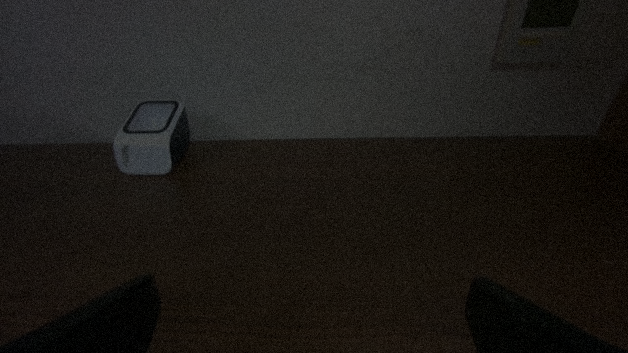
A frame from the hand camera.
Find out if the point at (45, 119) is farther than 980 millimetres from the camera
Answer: Nope.
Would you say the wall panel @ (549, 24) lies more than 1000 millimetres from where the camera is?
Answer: Nope.
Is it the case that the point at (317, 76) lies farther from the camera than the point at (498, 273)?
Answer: Yep.
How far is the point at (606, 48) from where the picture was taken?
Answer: 558 millimetres.
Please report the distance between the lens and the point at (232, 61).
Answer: 561 millimetres.
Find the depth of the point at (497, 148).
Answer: 582 millimetres.
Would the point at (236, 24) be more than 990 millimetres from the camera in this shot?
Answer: Nope.
